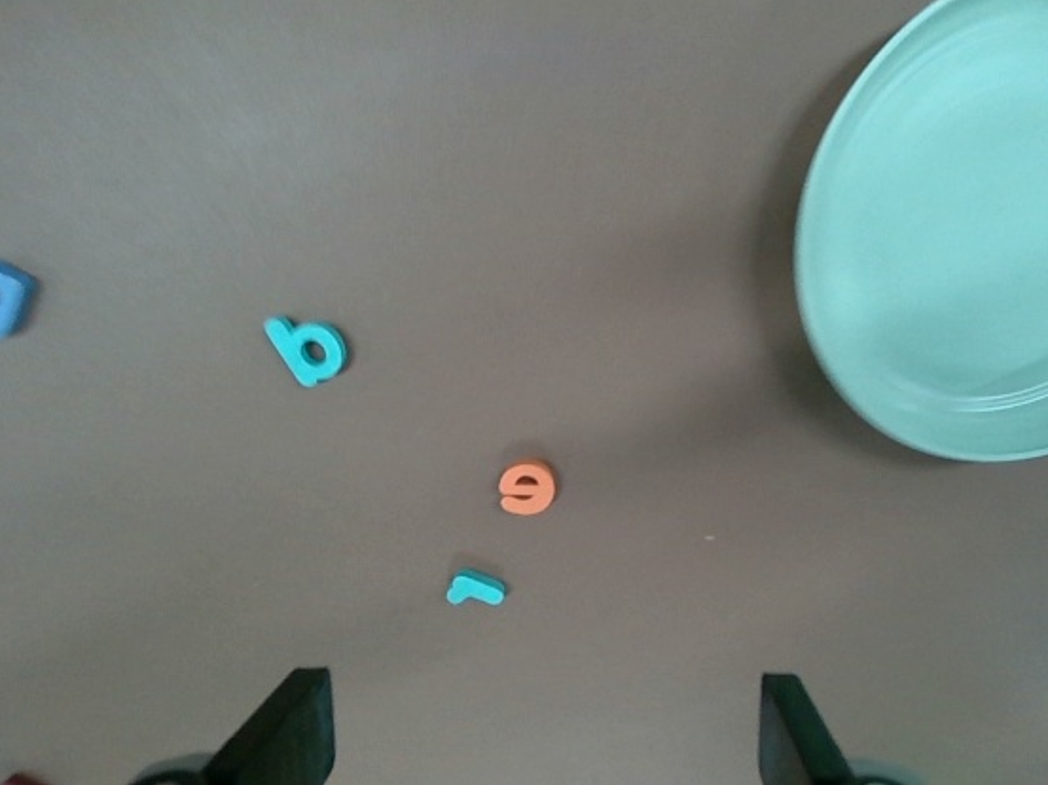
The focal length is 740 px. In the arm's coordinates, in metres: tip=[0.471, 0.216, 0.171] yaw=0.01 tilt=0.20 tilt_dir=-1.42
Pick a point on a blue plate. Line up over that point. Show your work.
Blue plate: at (999, 247)
Spot straight below the gripper: (561, 428)
Gap right in the image ~ 0.192 m
Gap up in the image ~ 0.079 m
Image right, in the arm's axes = (cos(yaw), sin(yaw)) = (cos(0.01), sin(0.01)) = (1.000, 0.010)
Image up, in the arm's axes = (-sin(yaw), cos(yaw)) = (-0.010, 1.000)
Move = gap right * image right + gap up * image up = 0.192 * (1.000, 0.010) + 0.079 * (-0.010, 1.000) = (0.191, 0.081) m
New position = tip + move = (0.471, 0.216) + (0.191, 0.081) = (0.662, 0.297) m
Length of the move = sqrt(0.191**2 + 0.081**2) = 0.207 m
Lined up before moving (within 0.02 m)? 0.207 >= 0.02, so no
